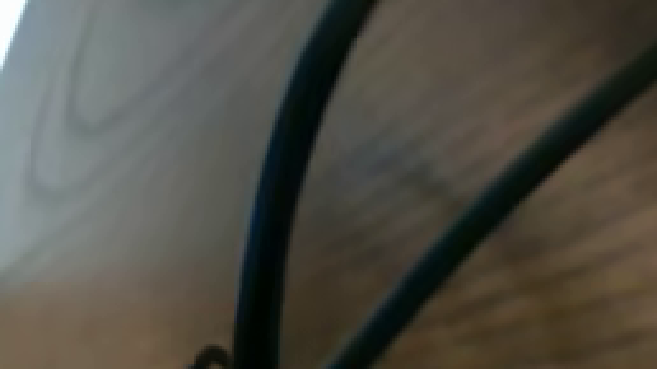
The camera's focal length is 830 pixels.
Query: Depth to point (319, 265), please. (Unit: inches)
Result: About 8.9in
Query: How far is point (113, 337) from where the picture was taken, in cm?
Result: About 35.7cm
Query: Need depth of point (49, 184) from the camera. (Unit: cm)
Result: About 43.7cm
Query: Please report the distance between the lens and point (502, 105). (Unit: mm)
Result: About 175mm
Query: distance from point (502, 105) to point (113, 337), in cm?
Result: About 23.9cm
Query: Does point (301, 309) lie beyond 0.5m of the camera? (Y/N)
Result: N
